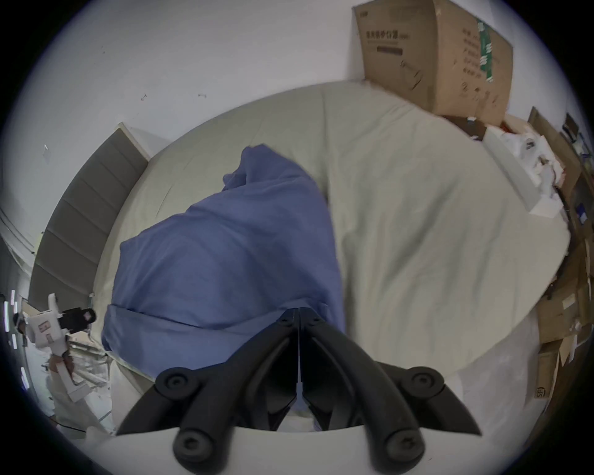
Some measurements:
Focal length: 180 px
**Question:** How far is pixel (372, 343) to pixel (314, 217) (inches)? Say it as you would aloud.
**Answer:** seven inches

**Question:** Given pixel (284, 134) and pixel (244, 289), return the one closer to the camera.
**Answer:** pixel (244, 289)

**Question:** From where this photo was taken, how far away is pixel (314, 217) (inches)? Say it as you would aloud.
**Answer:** eight inches

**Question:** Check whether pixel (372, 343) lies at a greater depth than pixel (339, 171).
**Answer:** nope

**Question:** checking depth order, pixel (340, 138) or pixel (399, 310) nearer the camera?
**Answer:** pixel (399, 310)

